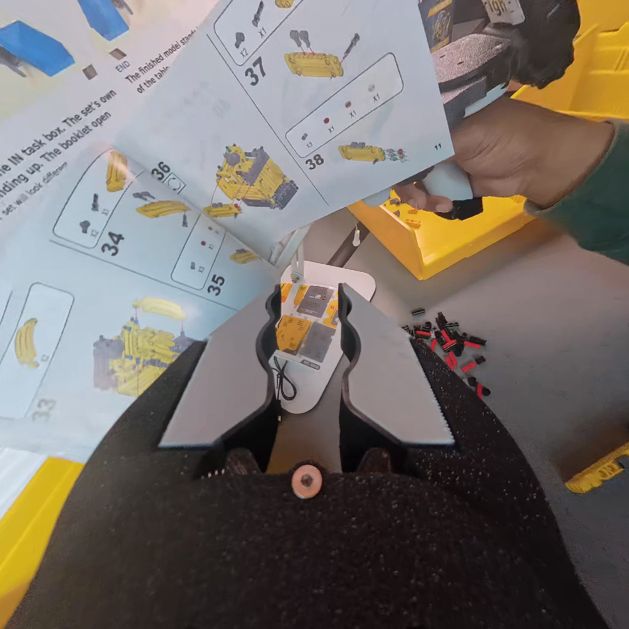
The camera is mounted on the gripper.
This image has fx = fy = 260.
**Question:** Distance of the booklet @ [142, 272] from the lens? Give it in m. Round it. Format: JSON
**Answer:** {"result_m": 0.15}

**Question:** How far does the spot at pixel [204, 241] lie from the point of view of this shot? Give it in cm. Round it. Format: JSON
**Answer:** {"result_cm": 17}

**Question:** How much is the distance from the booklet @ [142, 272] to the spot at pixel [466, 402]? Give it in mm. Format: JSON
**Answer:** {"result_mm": 171}

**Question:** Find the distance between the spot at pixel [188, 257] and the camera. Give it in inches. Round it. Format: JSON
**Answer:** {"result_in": 6}

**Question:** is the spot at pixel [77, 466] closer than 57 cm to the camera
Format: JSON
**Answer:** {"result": true}

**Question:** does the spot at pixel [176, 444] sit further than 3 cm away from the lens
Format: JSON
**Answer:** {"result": true}

